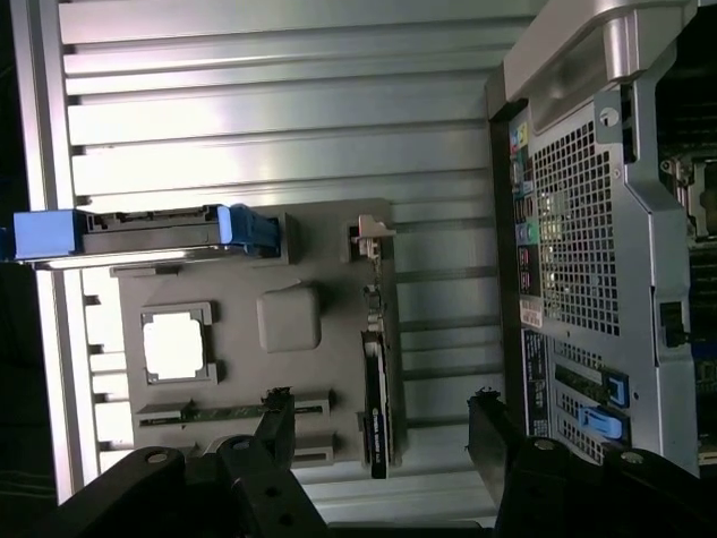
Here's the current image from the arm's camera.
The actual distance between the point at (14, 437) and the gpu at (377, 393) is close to 1374 millimeters.
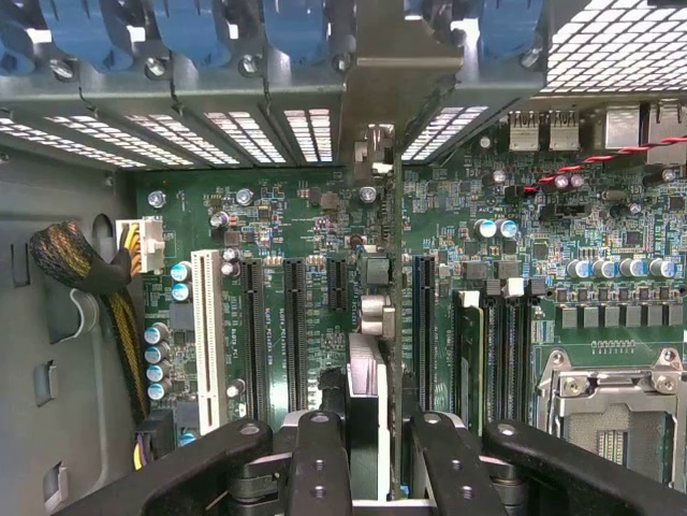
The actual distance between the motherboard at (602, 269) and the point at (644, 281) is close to 28 millimeters.
